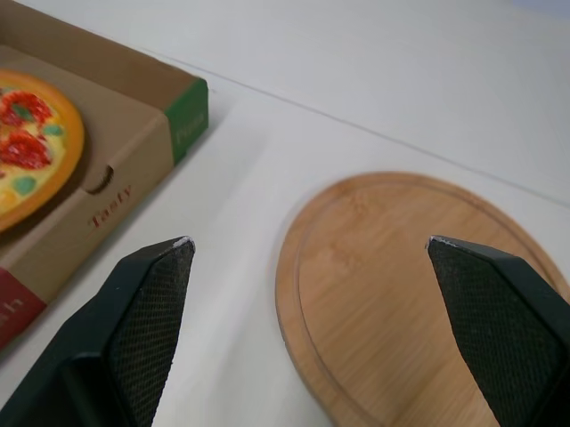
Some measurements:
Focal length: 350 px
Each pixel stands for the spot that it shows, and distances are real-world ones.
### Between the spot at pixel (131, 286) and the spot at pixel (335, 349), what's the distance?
Roughly 5.6 in.

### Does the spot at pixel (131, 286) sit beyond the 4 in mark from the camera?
no

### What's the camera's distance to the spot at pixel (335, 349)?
Close to 7.3 in.

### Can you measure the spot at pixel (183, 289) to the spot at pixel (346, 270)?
5.3 in

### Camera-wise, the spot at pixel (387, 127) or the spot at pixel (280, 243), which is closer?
the spot at pixel (280, 243)

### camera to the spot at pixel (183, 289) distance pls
3.7 in or so.

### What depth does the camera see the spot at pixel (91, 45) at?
It's about 10.4 in away.

